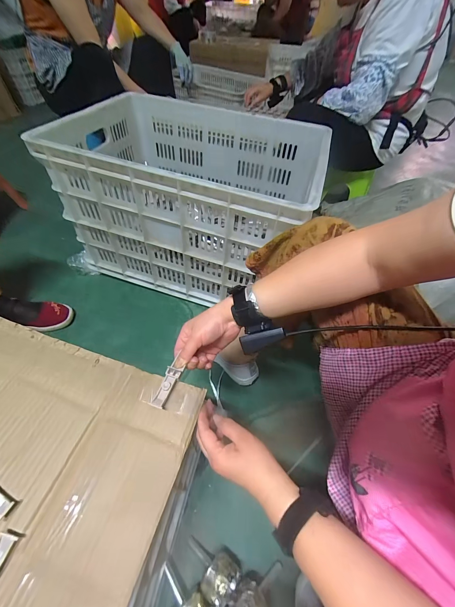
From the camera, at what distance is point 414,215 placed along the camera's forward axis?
0.862 ft

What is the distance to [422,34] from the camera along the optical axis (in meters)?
0.75

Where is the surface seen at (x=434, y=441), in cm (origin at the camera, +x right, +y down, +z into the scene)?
(19.9, 13.3, 24.6)

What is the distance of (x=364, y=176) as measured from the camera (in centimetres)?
120.6

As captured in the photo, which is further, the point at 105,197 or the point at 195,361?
the point at 105,197

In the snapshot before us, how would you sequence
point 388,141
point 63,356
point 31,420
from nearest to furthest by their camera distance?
1. point 31,420
2. point 63,356
3. point 388,141

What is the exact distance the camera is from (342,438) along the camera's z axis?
0.38 metres

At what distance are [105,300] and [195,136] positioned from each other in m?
0.81

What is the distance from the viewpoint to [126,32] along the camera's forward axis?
4.891 ft

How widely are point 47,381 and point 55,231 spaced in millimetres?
984

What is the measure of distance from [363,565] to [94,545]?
0.27 metres

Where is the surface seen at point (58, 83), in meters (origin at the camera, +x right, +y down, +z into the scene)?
(-0.762, -0.996, 1.157)

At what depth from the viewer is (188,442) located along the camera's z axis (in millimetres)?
333

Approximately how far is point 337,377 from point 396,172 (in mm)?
2287

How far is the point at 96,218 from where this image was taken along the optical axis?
2.414 feet

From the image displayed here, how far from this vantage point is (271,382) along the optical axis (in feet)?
2.28

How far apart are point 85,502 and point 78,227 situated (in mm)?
729

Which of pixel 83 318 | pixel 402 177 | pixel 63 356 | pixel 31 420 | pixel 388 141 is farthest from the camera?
pixel 402 177

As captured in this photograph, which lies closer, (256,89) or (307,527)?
(307,527)

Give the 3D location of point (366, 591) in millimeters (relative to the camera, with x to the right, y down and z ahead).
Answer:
(112, 231, 205)

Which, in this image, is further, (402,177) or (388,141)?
(402,177)

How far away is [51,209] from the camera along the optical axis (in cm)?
126.5

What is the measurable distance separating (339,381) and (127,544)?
1.130 ft
